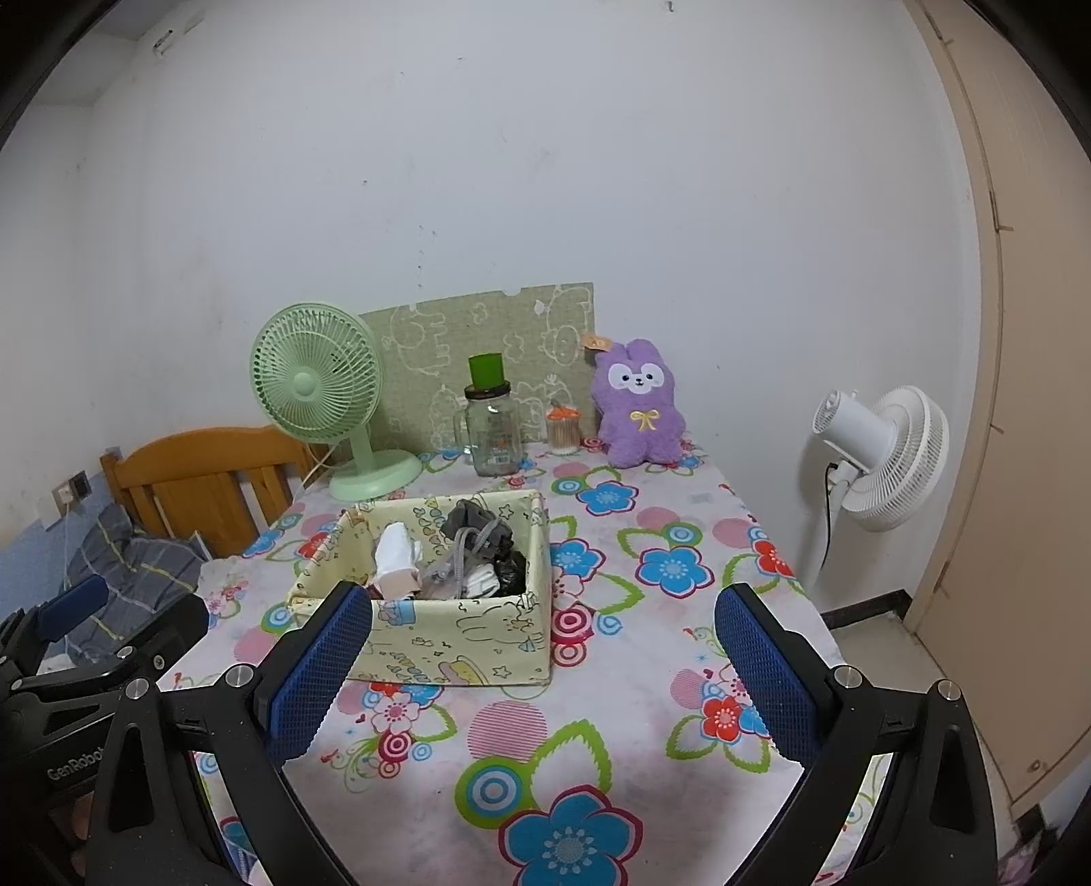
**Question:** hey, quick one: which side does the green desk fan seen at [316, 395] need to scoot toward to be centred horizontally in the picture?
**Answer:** Right.

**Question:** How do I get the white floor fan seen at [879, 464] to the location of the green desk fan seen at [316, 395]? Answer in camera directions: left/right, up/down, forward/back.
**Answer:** Left by 0.919 m, up by 0.095 m, back by 0.056 m.

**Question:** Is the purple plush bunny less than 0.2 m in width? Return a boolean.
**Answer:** True

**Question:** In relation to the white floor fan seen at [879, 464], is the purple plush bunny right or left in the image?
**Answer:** Left.

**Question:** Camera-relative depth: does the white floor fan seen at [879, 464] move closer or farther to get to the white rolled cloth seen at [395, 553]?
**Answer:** Closer.

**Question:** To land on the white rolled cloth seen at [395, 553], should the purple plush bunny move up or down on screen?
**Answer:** Down.

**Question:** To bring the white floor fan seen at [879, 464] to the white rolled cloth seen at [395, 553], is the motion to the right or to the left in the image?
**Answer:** Left.

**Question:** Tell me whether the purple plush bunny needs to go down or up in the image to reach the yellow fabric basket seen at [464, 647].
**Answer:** Down.

